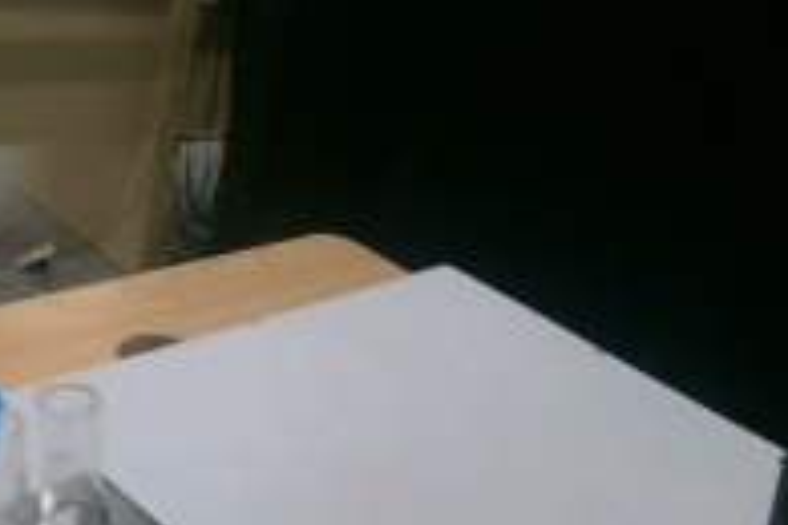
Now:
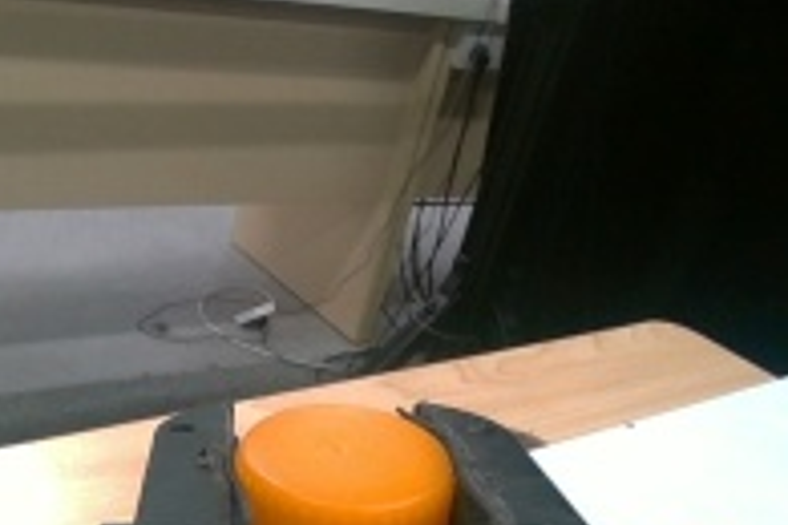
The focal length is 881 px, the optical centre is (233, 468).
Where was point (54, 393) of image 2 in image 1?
out of view
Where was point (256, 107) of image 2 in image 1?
[4, 44]
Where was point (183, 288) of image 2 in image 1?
out of view
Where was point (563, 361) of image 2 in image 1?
[224, 273]
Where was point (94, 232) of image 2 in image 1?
out of view
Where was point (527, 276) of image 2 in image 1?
[280, 204]
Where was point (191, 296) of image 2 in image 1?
out of view
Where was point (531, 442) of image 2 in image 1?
[171, 343]
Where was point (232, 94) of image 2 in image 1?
out of view
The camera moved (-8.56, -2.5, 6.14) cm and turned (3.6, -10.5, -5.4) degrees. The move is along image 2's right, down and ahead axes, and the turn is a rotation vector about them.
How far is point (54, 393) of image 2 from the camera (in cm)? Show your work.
Match in image 1: out of view, so can't triangulate
Depth by eye ≈ 164.0 cm
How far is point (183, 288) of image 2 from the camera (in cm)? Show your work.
Match in image 1: out of view, so can't triangulate
Depth by eye ≈ 209.7 cm
